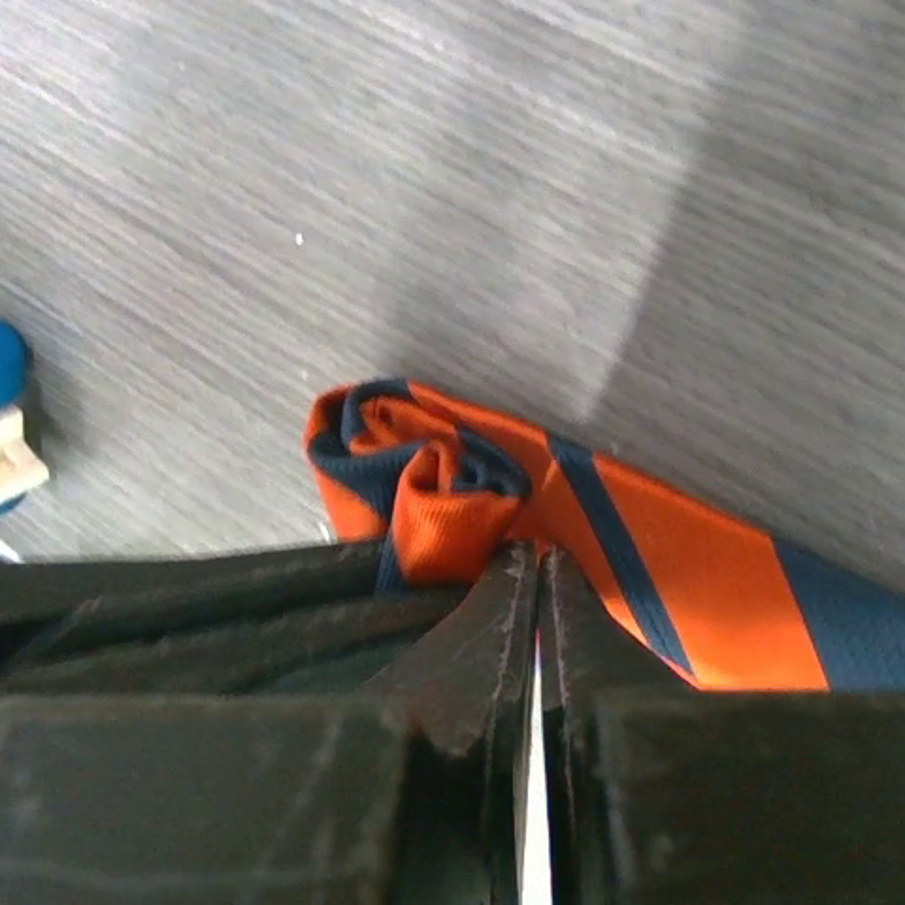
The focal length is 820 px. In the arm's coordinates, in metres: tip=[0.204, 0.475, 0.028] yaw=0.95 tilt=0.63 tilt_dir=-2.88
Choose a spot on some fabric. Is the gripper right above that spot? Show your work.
Fabric: pixel (447, 479)
Spot straight below the gripper: (564, 532)
Error right in the image ≈ -0.010 m
Error up in the image ≈ 0.020 m
Image right, in the arm's axes = (cos(yaw), sin(yaw)) = (cos(0.95), sin(0.95)) = (0.582, 0.813)
Image up, in the arm's axes = (-sin(yaw), cos(yaw)) = (-0.813, 0.582)
Move = error right × image right + error up × image up = -0.010 × (0.582, 0.813) + 0.020 × (-0.813, 0.582) = (-0.022, 0.004) m
Goal = tip + move = (0.204, 0.475) + (-0.022, 0.004) = (0.182, 0.479) m
Length of the move = √((-0.022)² + 0.004²) = 0.022 m
Lined up (within 0.02 m)? 0.022 ≥ 0.02, so no
